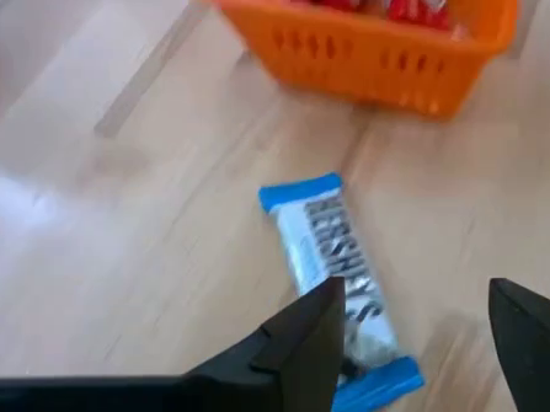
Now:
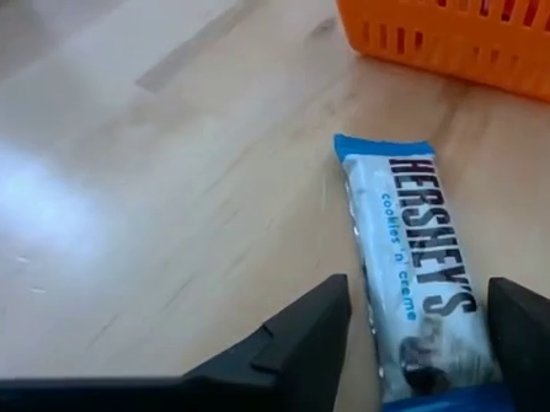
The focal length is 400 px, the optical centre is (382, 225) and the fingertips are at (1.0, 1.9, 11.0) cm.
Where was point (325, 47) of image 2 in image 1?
[249, 77]
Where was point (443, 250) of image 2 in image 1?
[354, 271]
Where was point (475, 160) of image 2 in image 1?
[378, 180]
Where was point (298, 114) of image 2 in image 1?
[233, 150]
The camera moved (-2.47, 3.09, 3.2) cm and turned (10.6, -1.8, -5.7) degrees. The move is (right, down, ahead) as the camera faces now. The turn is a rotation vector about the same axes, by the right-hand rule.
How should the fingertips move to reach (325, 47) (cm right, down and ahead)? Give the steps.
In image 1: (249, 77)
Lens distortion: small
Corrected for the turn = (249, 77) rotated by (-10.6, 1.8, 5.7) degrees = (280, 147)
Parallax in y = 147 - 47 = 100 px
Pixels from centre = 147 - 225 = -78 px
Depth = (focal length × move down - pixels from centre × move ahead) / parallax = (400 × 3.09 - (-78) × 3.2) / 100 = (1236 - (-249.6)) / 100 = 1485.6 / 100 = 14.9 cm
Right of the camera = (x - centre x) × depth / focal length = (325 - 382) × 14.9 / 400 = -2.1 cm
Down from the camera = (y - centre y) × depth / focal length = (47 - 225) × 14.9 / 400 = -6.6 cm
Offset = (right, down, depth) - fingertips = (-2.1, -6.6, 14.9) - (1.0, 1.9, 11.0) = (-3.1, -8.5, 3.9) cm
Between the fingers? no
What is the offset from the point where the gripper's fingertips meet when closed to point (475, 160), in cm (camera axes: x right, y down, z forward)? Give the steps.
In image 1: (378, 180)
Lens distortion: small
Corrected for the turn = (378, 180) rotated by (-10.6, 1.8, 5.7) degrees = (391, 255)
Parallax in y = 255 - 160 = 95 px
Pixels from centre = 255 - 225 = 30 px
Depth = (focal length × move down - pixels from centre × move ahead) / parallax = (400 × 3.09 - 30 × 3.2) / 95 = (1236 - 96) / 95 = 1140 / 95 = 12.0 cm
Right of the camera = (x - centre x) × depth / focal length = (475 - 382) × 12.0 / 400 = 2.8 cm
Down from the camera = (y - centre y) × depth / focal length = (160 - 225) × 12.0 / 400 = -1.9 cm
Offset = (right, down, depth) - fingertips = (2.8, -1.9, 12.0) - (1.0, 1.9, 11.0) = (1.8, -3.8, 1.0) cm
Between the fingers? no
